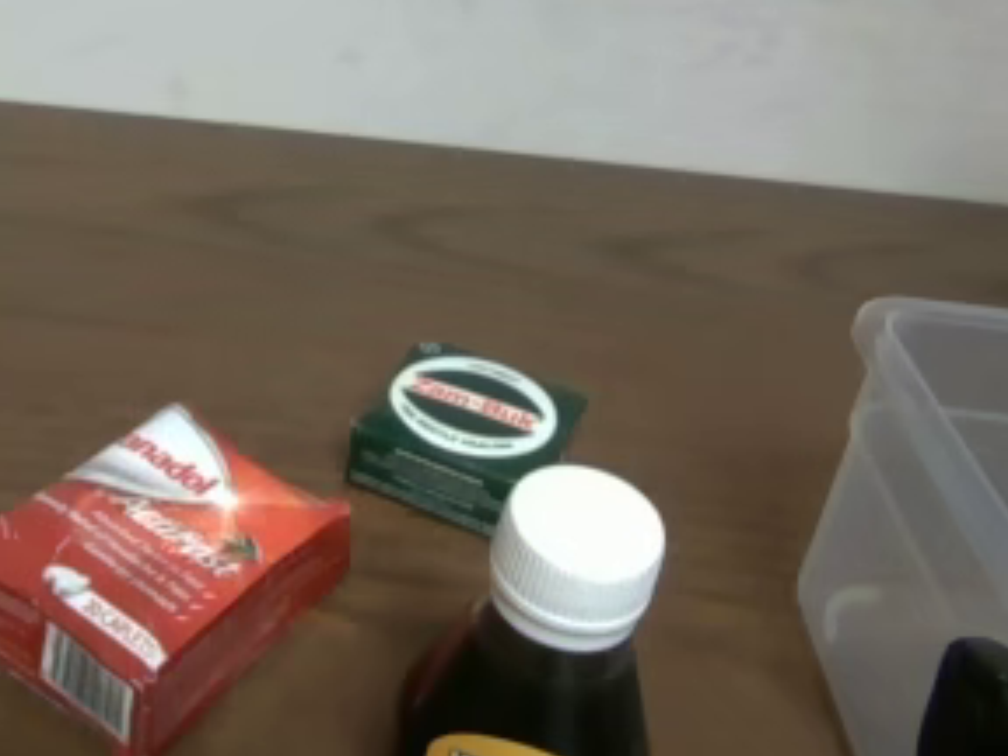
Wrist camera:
Which vertical edge of the frame is not the closest one to the red box at pixel (127, 586), left or right? Answer in JSON.
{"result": "right"}
For a close-range photo scan at the same distance, which of the white cap at pixel (579, 540) or the red box at pixel (127, 586) would take more shots to cover completely? Answer in JSON.
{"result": "the red box"}
